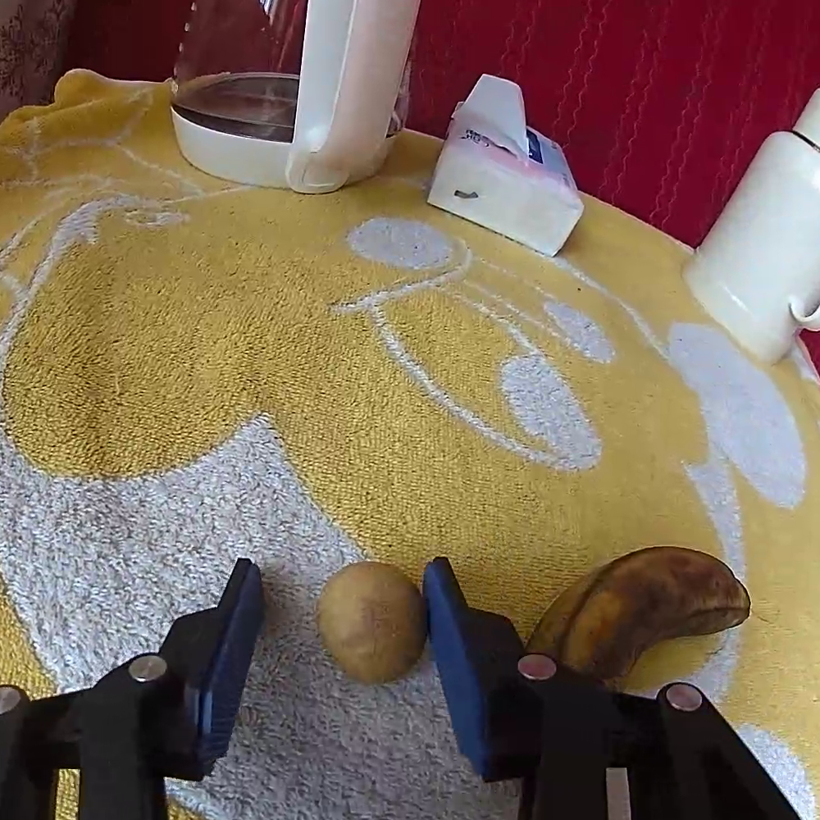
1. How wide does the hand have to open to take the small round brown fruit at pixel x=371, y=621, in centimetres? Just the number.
2.5
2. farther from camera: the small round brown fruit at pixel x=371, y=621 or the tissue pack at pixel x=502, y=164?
tissue pack
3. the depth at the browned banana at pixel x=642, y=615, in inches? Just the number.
4.5
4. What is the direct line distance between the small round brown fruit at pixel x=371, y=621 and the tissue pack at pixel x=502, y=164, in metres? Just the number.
0.265
